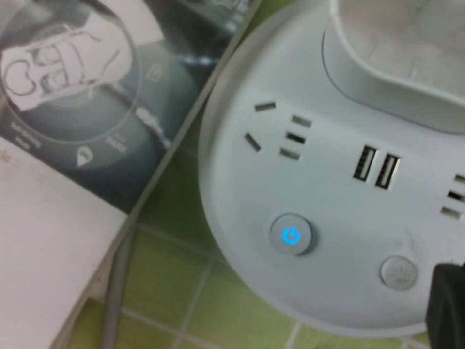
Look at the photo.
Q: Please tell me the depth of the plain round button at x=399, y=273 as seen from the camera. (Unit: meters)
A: 0.189
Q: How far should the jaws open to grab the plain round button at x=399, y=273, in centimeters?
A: 1.6
